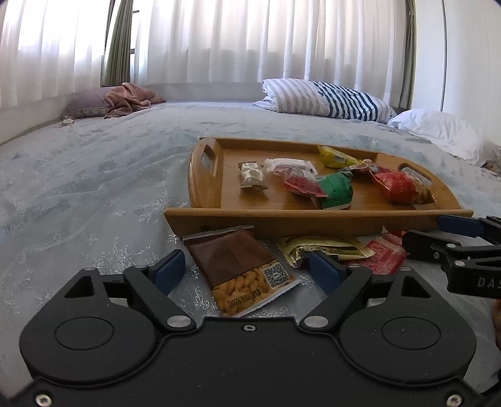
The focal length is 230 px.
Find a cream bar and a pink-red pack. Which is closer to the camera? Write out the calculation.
Cream bar: pixel (252, 176), depth ≈ 25.5 cm
Pink-red pack: pixel (302, 185), depth ≈ 23.0 cm
Compare the depths: 23.0 < 25.5
Closer to the camera: pink-red pack
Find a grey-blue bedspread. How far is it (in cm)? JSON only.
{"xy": [93, 187], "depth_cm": 22.5}
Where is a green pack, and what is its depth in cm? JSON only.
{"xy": [337, 187], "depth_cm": 23.5}
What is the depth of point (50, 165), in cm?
30.2
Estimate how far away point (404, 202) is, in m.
0.242
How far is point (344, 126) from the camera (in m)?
0.959
